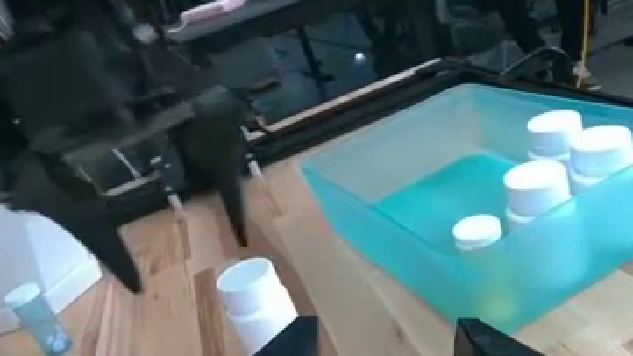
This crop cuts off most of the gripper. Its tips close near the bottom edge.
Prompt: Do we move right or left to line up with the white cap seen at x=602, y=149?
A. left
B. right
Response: B

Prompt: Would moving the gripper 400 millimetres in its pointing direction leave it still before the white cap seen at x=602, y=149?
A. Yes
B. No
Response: B

